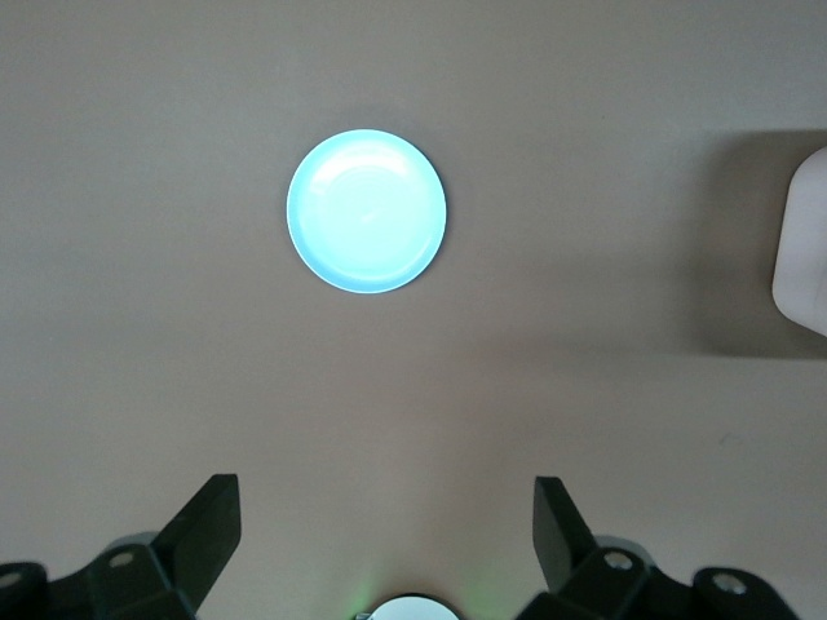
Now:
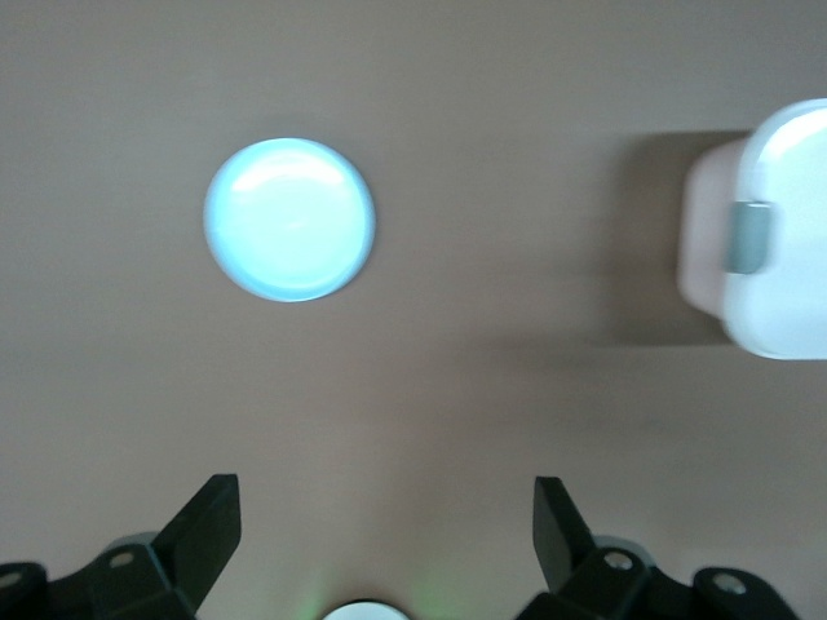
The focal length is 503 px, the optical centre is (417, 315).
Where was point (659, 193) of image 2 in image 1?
[756, 195]
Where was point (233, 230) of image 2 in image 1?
[309, 220]
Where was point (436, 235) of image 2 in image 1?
[512, 232]
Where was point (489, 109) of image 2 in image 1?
[575, 103]
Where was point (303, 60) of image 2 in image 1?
[387, 50]
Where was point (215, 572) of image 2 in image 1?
on the gripper
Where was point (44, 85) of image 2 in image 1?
[141, 76]
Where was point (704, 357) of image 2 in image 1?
[795, 374]
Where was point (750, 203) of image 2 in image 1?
out of view
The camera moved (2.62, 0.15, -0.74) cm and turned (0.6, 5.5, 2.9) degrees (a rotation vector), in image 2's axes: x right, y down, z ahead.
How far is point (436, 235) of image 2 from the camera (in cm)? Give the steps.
Same point in image 1: (512, 232)
Lens distortion: small
Corrected for the turn = (512, 232) rotated by (-0.6, -5.5, -2.9) degrees = (459, 235)
Shift in x = 459 − 436 = 23 px
Pixels from centre = 459 − 417 = 42 px
Depth = (focal length × move right − pixels from centre × move ahead) / shift = (503 × 2.62 − 42 × (-0.74)) / 23 = (1317.86 − (-31.08)) / 23 = 1348.94 / 23 = 58.6 cm
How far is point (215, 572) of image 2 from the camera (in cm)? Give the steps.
Same point in image 1: it moves with the camera, so can't triangulate
Depth ≈ 13.3 cm
